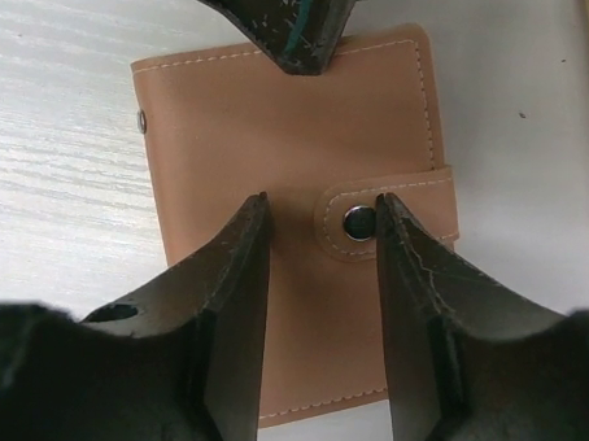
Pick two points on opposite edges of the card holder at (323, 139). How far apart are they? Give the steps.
Actual span ≈ 9.3 cm
Edges: (283, 73), (342, 408)
Span in pixels = sqrt((342 - 283)^2 + (408 - 73)^2) = 340 px
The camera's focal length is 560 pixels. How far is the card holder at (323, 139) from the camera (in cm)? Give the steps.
Distance = focal length * actual span / span in pixels = 560 * 9.3 / 340 = 15.3 cm
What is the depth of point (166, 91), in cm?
14.5
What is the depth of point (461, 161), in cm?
17.2
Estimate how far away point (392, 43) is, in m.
0.146
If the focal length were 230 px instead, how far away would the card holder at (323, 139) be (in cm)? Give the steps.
Distance = focal length * actual span / span in pixels = 230 * 9.3 / 340 = 6.3 cm
